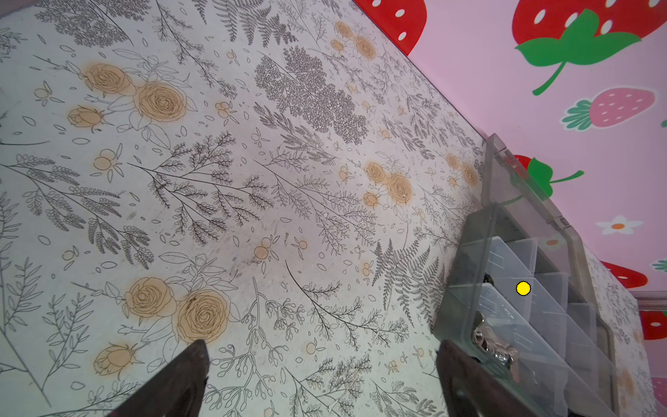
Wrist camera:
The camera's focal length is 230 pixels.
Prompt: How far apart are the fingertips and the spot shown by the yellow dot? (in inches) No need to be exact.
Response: 13 in

